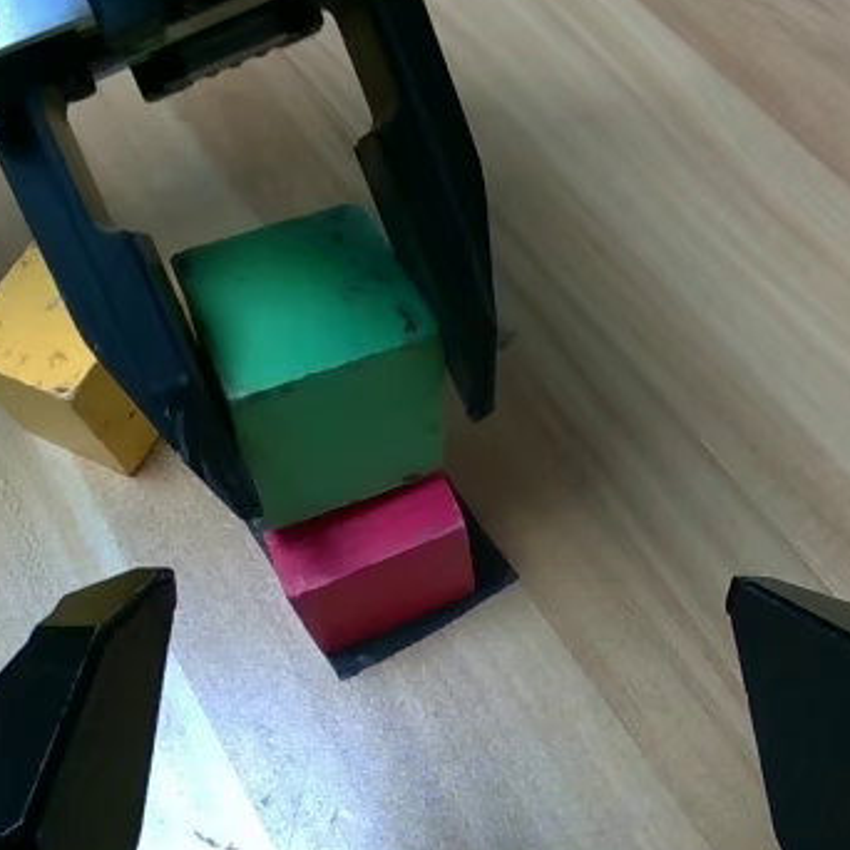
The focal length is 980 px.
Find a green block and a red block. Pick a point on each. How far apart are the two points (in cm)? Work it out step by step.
Green block: pixel (309, 351), depth ≈ 17.6 cm
Red block: pixel (376, 555), depth ≈ 20.3 cm
Difference in the image plane ≈ 3.8 cm
Depth difference = 20.3 - 17.6 = 2.7 cm
Straight-line distance = √(difference in the image plane² + depth difference²) = √(3.8² + 2.7²) = 4.7 cm
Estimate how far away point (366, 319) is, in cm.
18.1
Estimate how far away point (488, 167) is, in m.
0.291
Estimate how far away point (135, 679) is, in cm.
11.1
